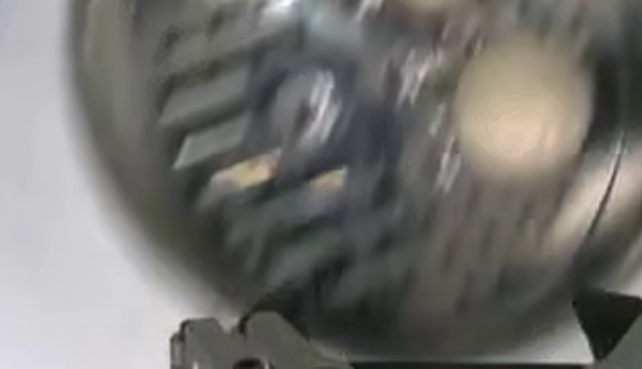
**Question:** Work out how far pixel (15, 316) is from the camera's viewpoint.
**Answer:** ~19.0 in

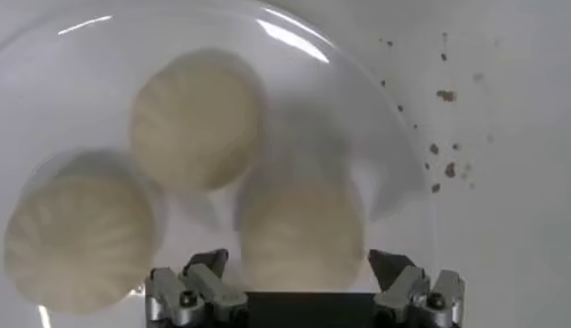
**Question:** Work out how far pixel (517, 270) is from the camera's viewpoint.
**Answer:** ~11.0 in

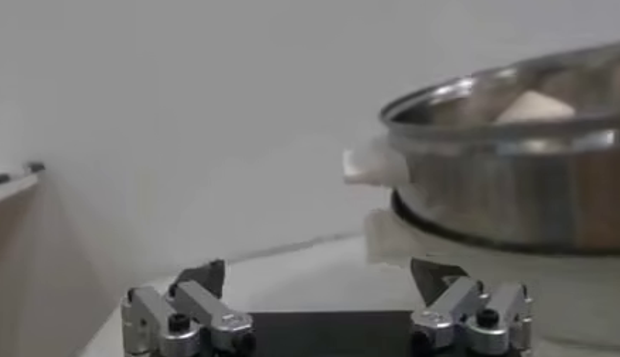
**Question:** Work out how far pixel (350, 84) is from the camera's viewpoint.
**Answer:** ~25.8 in

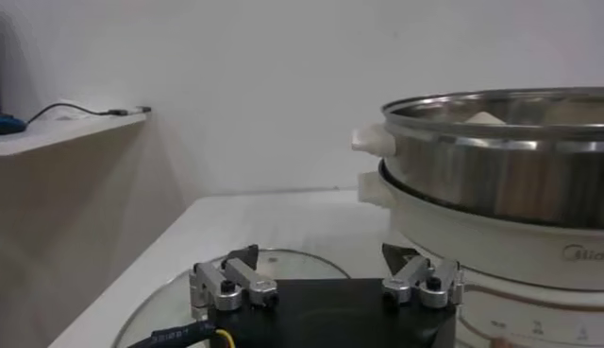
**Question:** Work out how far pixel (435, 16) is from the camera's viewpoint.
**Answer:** ~23.1 in

